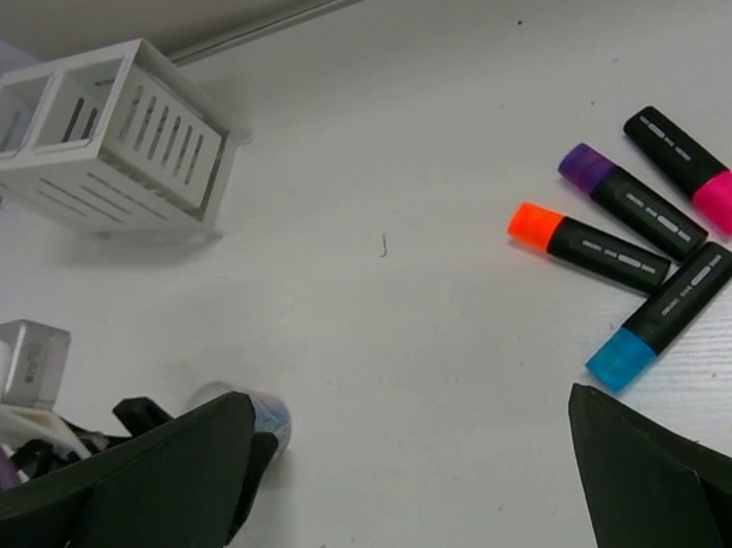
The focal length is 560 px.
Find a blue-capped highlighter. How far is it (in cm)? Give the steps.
Pixel: (657, 324)
Edges: (600, 380), (729, 251)
Size in the image = √((729 - 600)² + (380 - 251)²) = 182 px
Actual size ≈ 10.4 cm
Depth = focal length · actual size / size in the image = 560 · 10.4 / 182 = 32.0 cm
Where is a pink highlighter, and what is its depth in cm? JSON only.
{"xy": [701, 177], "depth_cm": 33.4}
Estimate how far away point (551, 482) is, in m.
0.331
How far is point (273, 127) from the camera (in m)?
0.528
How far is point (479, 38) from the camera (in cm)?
45.7
